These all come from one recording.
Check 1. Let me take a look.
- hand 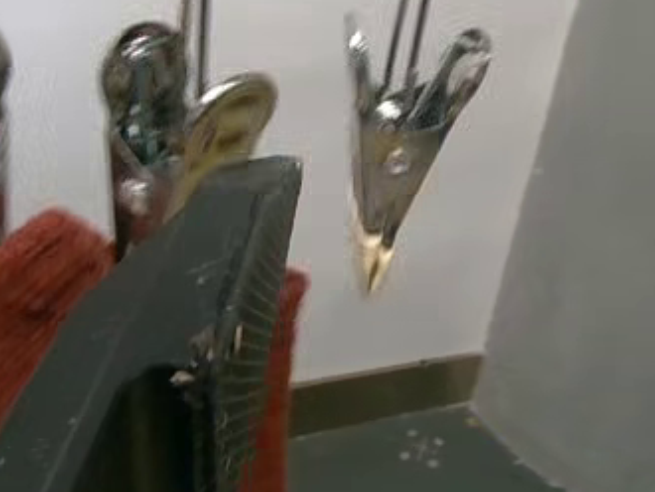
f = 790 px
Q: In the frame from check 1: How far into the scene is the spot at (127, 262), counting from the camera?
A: Roughly 7.8 centimetres from the viewpoint.
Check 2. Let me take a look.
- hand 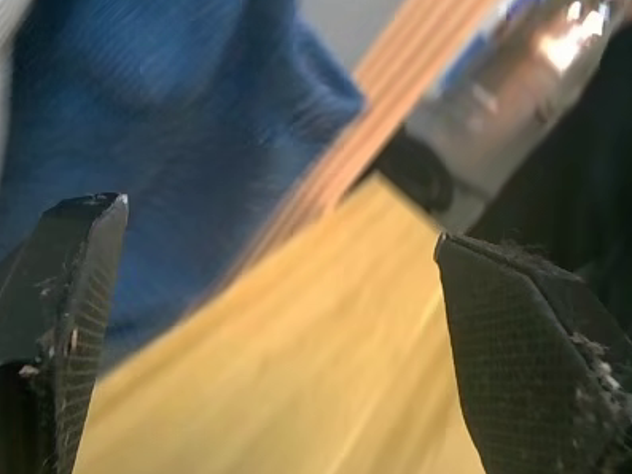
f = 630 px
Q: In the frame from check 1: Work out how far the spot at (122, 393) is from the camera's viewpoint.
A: It's about 6.5 centimetres away.
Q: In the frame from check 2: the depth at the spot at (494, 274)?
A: 9.0 centimetres from the camera.
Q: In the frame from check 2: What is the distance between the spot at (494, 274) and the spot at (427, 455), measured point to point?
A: Best guess: 24.6 centimetres.
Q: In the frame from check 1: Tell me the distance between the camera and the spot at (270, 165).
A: Its depth is about 9.6 centimetres.
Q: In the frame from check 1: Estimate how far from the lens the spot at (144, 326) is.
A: The camera is 6.9 centimetres from the spot at (144, 326).
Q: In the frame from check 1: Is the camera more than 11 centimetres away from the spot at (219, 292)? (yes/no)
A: No.
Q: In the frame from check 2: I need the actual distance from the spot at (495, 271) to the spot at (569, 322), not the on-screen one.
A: Roughly 1.6 centimetres.
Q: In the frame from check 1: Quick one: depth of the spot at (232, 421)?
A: 7.5 centimetres, roughly.
